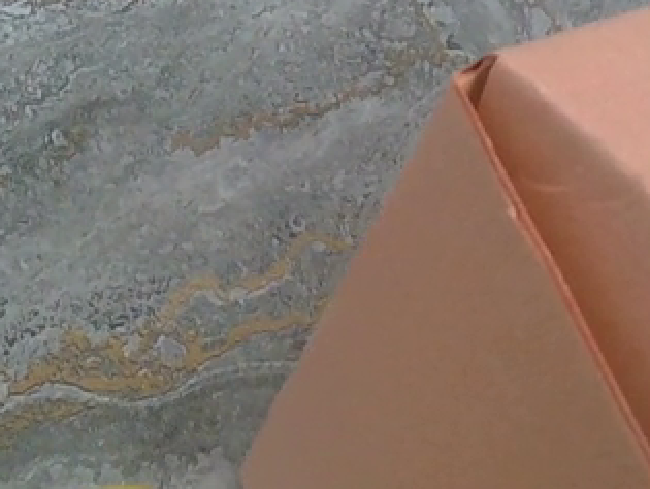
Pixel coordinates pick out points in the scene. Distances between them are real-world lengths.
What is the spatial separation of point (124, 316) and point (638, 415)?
0.11 meters

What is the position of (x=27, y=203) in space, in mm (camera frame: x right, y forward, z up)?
(-55, 149, 8)

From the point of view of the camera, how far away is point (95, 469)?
13.7cm

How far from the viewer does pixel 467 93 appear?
6.9 centimetres

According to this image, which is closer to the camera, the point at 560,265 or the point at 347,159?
the point at 560,265

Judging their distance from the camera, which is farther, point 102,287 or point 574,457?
point 102,287

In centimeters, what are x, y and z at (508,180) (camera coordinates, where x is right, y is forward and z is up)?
(1.5, 6.8, 0.5)

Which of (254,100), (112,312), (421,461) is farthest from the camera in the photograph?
(254,100)

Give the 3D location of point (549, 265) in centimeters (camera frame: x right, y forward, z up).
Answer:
(1.8, 6.5, -0.2)

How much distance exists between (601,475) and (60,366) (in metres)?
0.10

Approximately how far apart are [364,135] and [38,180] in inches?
2.77

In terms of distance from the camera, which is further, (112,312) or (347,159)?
(347,159)

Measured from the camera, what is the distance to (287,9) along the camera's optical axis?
187mm

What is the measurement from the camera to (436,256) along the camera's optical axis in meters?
0.08

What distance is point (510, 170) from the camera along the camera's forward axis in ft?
0.22

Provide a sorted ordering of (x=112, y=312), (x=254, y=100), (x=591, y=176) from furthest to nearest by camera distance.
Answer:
(x=254, y=100) > (x=112, y=312) > (x=591, y=176)

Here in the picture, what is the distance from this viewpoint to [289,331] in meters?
0.16

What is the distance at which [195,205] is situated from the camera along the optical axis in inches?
6.33

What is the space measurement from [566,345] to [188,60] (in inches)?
5.02

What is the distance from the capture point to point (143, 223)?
15.6 cm

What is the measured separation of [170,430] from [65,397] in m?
0.02

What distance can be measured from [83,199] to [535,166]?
108 millimetres

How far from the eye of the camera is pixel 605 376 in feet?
0.20
